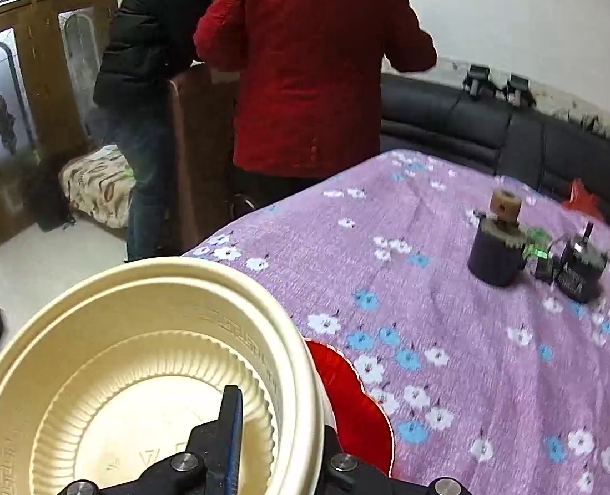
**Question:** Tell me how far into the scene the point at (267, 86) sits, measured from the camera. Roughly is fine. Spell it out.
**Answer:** Seven hundred forty-four millimetres

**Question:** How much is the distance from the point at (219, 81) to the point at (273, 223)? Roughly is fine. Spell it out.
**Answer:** One thousand twenty-two millimetres

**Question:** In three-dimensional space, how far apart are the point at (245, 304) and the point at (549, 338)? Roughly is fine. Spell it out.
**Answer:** Two hundred ninety-six millimetres

